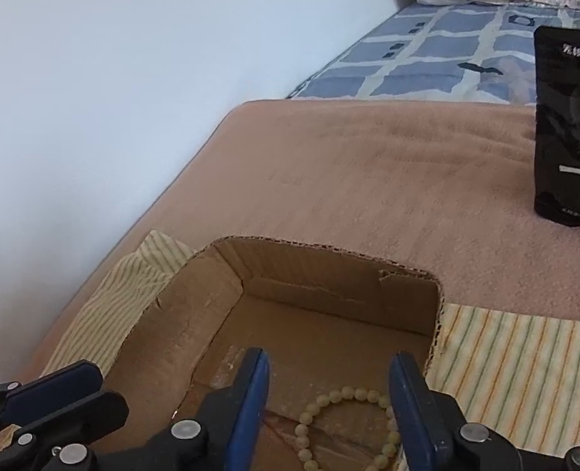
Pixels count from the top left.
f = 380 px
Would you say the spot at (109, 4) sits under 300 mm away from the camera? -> No
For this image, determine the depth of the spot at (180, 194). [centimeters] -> 46.0
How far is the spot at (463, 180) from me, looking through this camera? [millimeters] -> 310
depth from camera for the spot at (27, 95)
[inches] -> 13.0
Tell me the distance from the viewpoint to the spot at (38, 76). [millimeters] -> 335
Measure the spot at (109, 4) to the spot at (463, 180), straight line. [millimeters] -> 451
